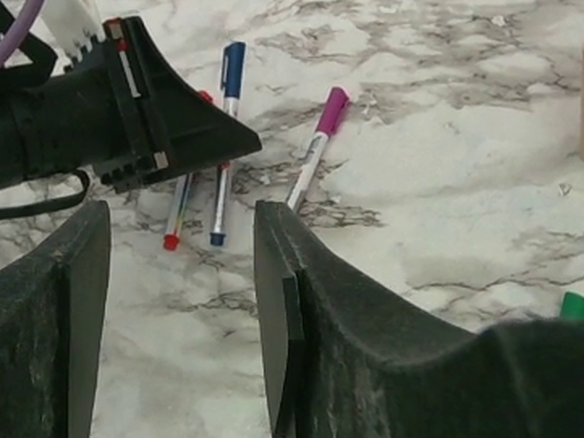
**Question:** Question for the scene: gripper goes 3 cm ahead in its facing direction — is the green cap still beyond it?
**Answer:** Yes

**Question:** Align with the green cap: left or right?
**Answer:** Right

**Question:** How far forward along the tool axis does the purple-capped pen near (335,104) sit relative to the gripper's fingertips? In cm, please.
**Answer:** 22.3 cm

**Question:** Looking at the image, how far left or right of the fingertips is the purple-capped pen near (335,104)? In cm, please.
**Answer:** Right 9.8 cm

